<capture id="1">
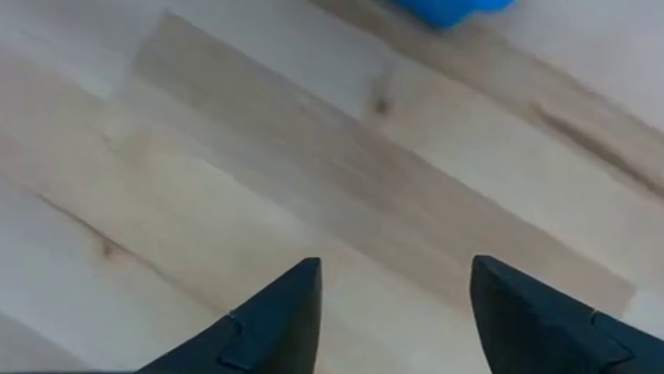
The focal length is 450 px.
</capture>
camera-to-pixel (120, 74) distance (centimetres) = 18.3
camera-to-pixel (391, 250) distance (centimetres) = 17.3
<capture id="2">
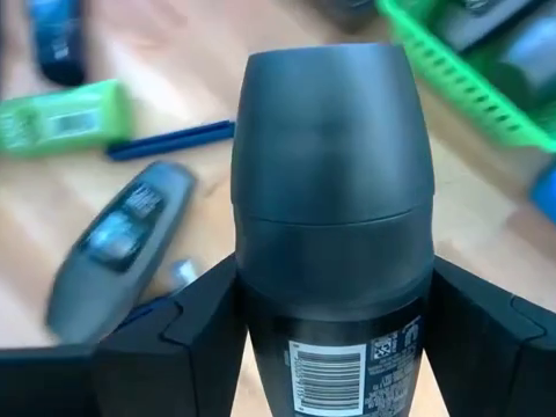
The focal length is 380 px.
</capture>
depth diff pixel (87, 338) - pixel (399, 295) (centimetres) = 13.1
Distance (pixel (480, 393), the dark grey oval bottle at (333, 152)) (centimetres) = 5.3
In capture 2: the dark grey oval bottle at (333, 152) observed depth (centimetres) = 6.8
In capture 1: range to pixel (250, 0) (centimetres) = 18.2
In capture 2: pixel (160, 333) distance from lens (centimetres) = 6.3
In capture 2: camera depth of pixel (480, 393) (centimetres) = 6.8
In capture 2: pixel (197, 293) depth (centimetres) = 7.8
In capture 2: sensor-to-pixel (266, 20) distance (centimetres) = 24.4
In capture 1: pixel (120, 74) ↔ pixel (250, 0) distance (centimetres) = 5.9
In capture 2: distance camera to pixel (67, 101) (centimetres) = 22.9
